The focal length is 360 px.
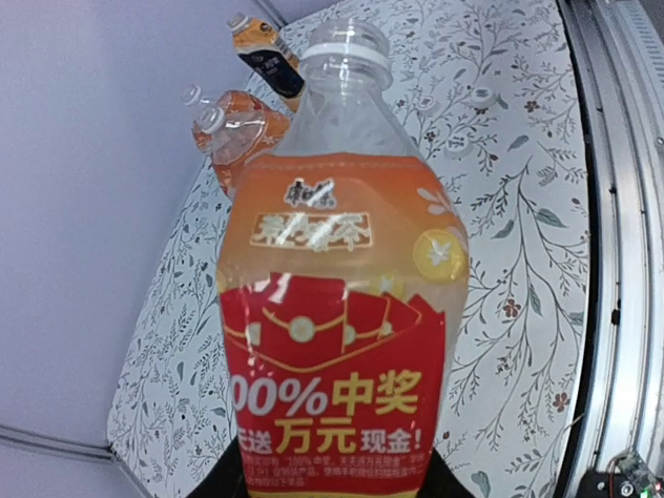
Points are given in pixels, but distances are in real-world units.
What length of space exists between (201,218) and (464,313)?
0.506m

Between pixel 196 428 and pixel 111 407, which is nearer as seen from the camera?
pixel 196 428

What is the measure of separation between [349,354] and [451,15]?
632 mm

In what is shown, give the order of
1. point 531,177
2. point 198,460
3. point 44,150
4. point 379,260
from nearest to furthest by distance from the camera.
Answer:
point 379,260
point 531,177
point 198,460
point 44,150

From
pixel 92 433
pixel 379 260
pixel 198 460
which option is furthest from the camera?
pixel 92 433

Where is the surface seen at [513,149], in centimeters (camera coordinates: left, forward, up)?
(-19.4, 34.1, 10.6)

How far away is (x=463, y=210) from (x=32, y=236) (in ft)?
2.205

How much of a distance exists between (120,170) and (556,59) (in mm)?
751

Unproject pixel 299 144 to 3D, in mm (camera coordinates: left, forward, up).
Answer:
(7, 79, 24)

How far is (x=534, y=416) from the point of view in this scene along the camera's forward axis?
0.233m

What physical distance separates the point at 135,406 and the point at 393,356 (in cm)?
64.4

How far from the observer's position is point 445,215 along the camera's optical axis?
70 mm

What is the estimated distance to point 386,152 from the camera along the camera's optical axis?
0.077 meters

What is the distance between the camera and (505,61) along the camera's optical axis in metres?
0.392

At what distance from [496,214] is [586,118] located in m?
0.164

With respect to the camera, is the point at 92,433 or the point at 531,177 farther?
the point at 92,433

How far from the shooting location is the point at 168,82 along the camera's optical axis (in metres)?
0.673

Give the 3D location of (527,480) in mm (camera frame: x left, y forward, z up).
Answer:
(-154, 212, -182)

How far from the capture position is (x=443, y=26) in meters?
0.492

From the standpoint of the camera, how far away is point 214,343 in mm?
474

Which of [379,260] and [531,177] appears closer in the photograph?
[379,260]

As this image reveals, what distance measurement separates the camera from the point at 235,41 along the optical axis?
0.436 metres

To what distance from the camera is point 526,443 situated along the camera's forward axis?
0.227 meters
